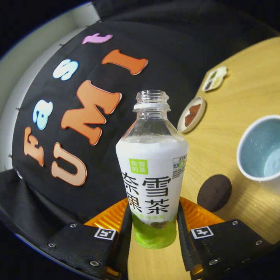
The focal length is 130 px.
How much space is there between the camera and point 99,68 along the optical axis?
657mm

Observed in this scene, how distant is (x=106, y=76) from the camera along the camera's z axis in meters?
0.657

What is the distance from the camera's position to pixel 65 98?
68.3 cm

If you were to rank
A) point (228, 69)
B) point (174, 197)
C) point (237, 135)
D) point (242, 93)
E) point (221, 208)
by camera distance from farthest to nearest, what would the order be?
1. point (228, 69)
2. point (242, 93)
3. point (237, 135)
4. point (221, 208)
5. point (174, 197)

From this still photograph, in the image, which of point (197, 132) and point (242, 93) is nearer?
point (242, 93)

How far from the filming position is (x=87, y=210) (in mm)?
743

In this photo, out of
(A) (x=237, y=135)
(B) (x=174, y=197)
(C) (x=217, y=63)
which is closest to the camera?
(B) (x=174, y=197)

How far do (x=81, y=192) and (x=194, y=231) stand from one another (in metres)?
0.875

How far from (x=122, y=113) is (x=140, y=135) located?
61.5 centimetres

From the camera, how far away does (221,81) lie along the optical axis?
38.5 centimetres

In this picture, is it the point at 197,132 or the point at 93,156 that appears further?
the point at 93,156

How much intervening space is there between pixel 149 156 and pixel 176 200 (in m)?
0.057

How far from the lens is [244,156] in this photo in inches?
3.71

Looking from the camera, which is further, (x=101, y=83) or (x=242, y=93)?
(x=101, y=83)

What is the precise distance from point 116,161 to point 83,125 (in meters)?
0.305

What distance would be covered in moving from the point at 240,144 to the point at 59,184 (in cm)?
101.1

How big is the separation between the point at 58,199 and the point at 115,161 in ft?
2.107

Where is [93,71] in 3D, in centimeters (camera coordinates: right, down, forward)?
(-30.8, -49.4, 66.0)

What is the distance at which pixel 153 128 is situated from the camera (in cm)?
8.7

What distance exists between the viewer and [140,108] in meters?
0.091

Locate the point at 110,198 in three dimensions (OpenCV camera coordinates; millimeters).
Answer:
(-207, 431, 733)

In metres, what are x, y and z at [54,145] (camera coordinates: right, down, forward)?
(-0.577, 0.032, 0.712)

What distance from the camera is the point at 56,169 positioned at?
0.728 meters
